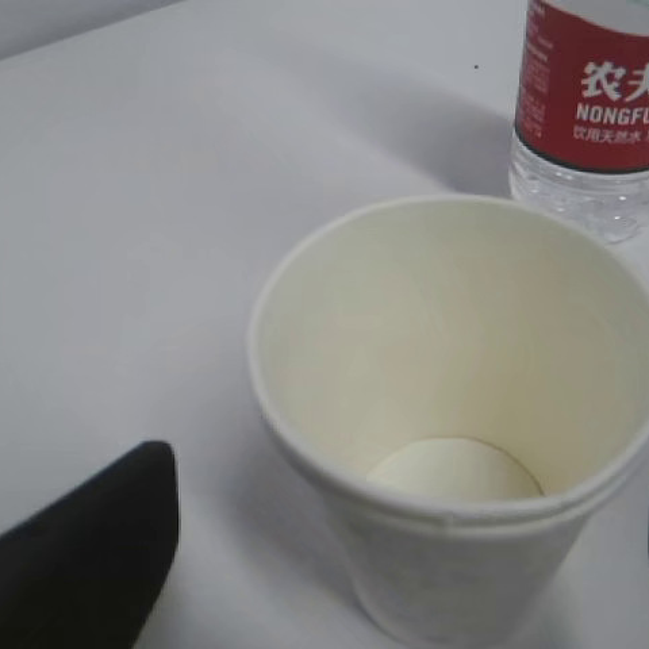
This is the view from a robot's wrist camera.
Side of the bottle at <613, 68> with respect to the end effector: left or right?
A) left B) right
B
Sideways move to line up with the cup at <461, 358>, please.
right: 1.0 centimetres
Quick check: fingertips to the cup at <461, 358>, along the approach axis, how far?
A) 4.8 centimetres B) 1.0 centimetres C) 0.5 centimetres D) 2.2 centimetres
A
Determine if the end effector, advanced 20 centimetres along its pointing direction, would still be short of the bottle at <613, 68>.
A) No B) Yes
A
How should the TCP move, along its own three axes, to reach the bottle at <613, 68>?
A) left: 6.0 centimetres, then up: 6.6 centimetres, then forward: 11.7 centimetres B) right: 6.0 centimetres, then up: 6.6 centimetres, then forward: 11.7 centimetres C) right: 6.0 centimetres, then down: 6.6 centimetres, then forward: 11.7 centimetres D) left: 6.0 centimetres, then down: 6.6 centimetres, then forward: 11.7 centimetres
B
